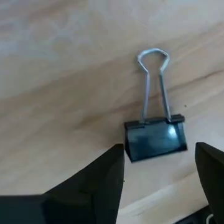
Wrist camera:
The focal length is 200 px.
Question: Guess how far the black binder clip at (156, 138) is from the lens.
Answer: 0.106 m.

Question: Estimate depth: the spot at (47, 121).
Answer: 0.097 m.

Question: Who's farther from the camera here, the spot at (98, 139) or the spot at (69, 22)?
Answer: The spot at (98, 139).

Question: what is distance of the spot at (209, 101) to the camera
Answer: 0.113 m.

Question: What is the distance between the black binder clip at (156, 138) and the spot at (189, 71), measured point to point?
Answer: 0.040 m.

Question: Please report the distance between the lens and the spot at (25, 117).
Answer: 0.094 m.

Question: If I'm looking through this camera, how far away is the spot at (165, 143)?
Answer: 0.107 m.

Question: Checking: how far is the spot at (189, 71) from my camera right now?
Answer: 0.103 m.

